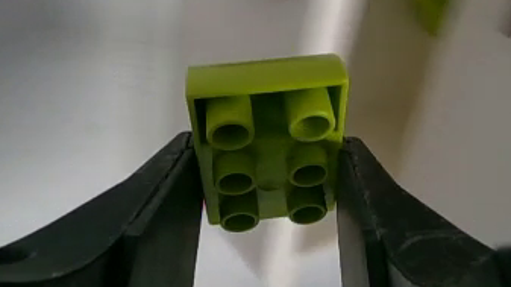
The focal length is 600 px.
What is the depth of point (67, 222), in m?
0.090
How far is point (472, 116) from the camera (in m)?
0.216
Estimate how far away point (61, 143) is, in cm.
22.3
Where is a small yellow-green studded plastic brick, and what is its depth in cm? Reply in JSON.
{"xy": [267, 117], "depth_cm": 12.9}
